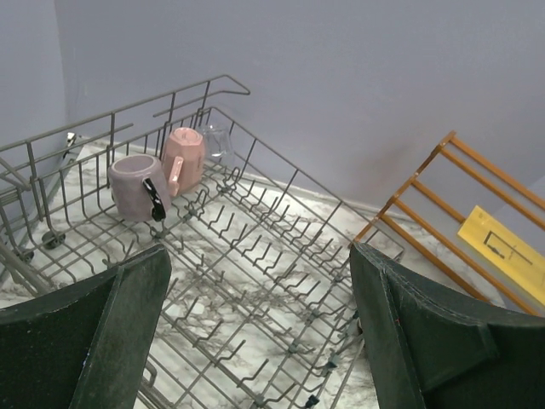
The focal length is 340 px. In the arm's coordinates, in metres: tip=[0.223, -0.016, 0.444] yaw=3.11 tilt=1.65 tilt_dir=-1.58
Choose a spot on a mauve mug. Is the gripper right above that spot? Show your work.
Mauve mug: at (134, 186)
Spot straight below the gripper: below the picture
Error right in the picture ~ -0.113 m
Error up in the picture ~ 0.299 m
Picture right, in the arm's axes = (cos(yaw), sin(yaw)) = (cos(3.11), sin(3.11)) = (-1.000, 0.032)
Picture up, in the arm's axes = (-sin(yaw), cos(yaw)) = (-0.032, -1.000)
Move = error right * picture right + error up * picture up = -0.113 * (-1.000, 0.032) + 0.299 * (-0.032, -1.000) = (0.103, -0.303) m
New position = tip + move = (0.223, -0.016) + (0.103, -0.303) = (0.326, -0.319) m
Distance to move = sqrt(0.103**2 + (-0.303)**2) = 0.320 m
Lined up (within 0.02 m)? 0.320 >= 0.02, so no
